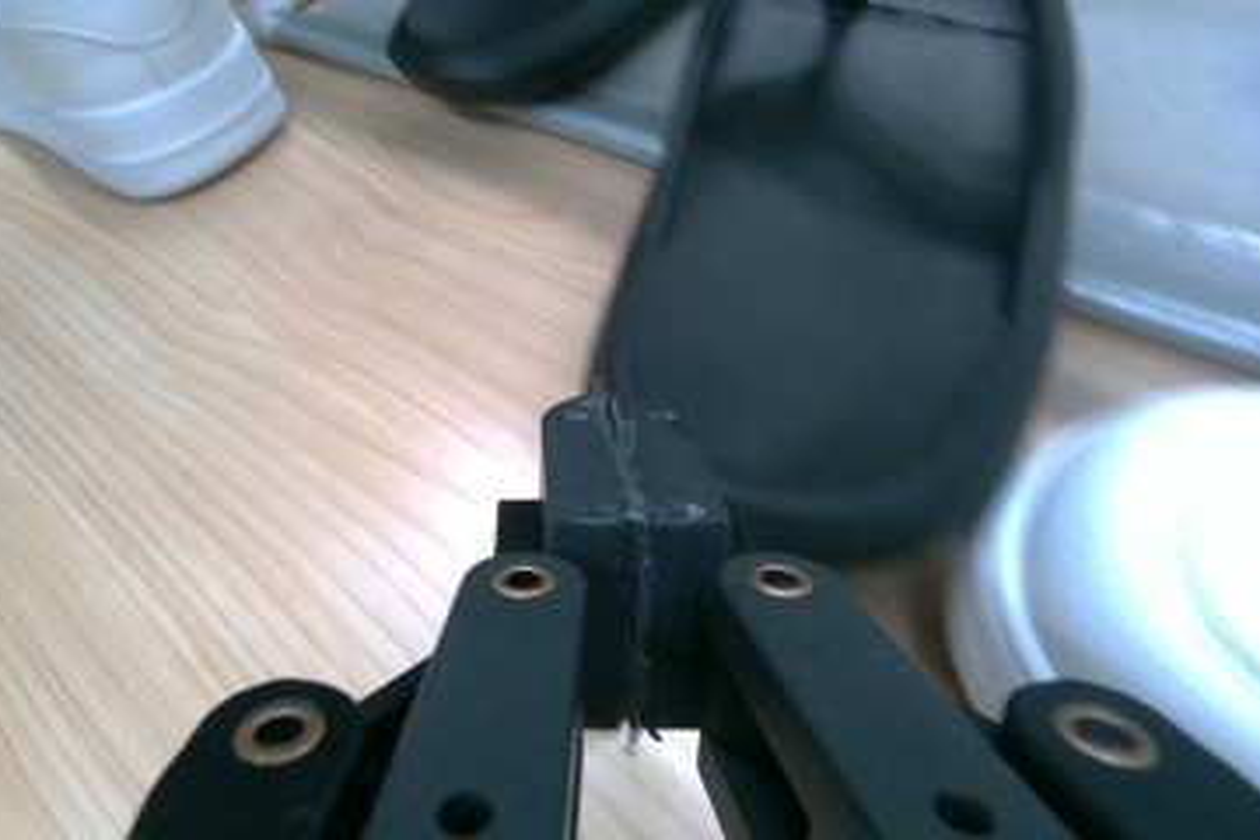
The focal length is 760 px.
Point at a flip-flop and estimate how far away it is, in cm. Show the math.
Location: (498, 50)
Opposite edges: (390, 50), (624, 50)
Size in the image = 624 - 390 = 234 px
Actual size ≈ 8.5 cm
Depth = focal length * actual size / size in the image = 760 * 8.5 / 234 = 27.6 cm
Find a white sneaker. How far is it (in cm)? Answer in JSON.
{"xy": [127, 78], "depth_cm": 26.5}
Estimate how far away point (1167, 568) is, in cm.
11.0
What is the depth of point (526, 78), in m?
0.263
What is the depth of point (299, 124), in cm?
32.0
